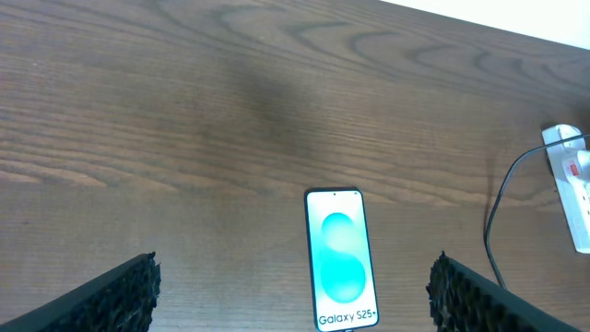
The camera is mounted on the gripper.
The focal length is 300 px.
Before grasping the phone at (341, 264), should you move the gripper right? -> Yes.
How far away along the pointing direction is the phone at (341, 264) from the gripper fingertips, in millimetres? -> Approx. 192 millimetres.
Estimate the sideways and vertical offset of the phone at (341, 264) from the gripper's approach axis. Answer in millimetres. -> Right 52 millimetres / down 183 millimetres.
